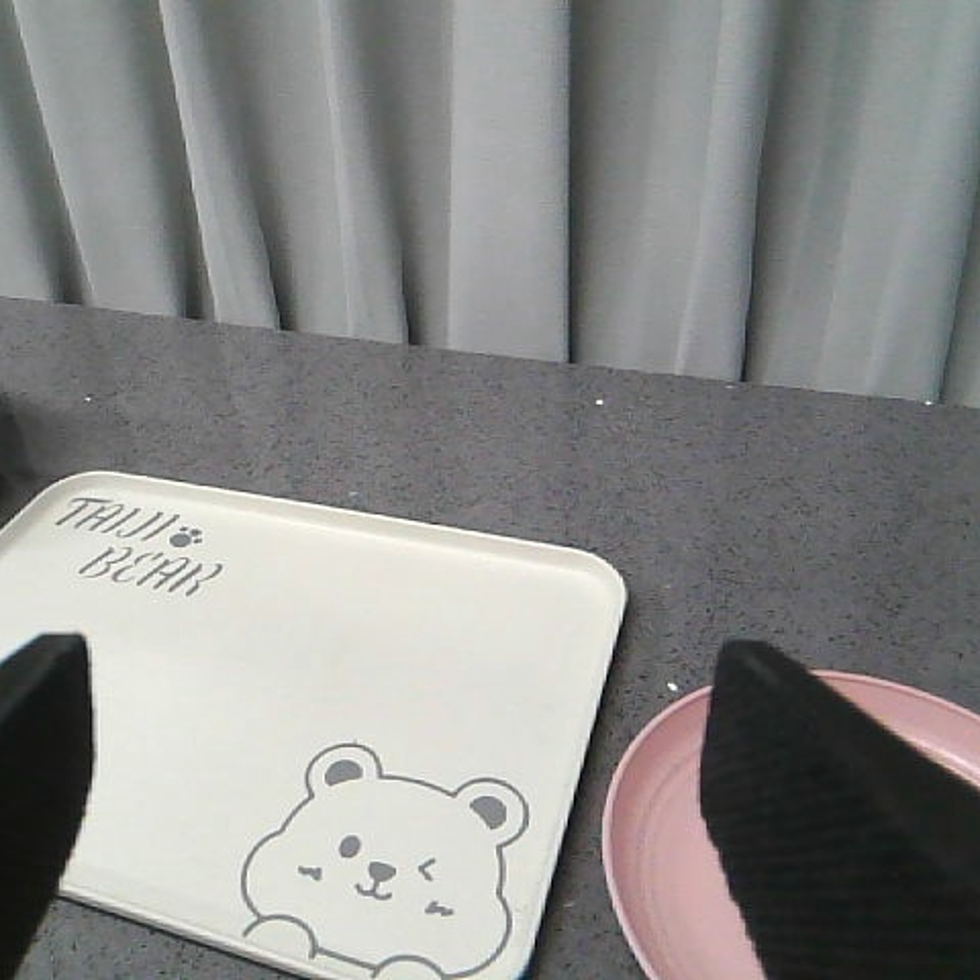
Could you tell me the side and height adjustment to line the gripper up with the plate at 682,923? 4.3 in to the right / 9.4 in down
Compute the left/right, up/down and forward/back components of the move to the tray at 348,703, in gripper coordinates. 1.1 in to the left / 8.8 in down / 12.9 in forward
